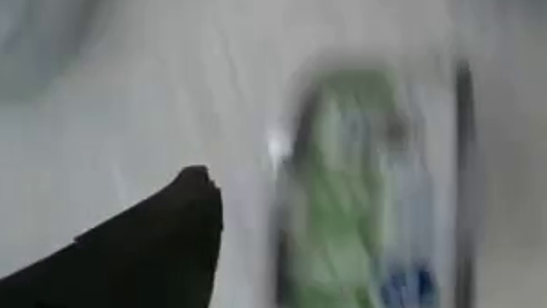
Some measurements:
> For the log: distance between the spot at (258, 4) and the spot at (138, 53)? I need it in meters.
About 0.042 meters, straight-line.
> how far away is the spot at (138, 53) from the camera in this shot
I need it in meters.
The spot at (138, 53) sits about 0.193 meters away.
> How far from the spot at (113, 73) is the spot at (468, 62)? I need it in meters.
About 0.113 meters apart.
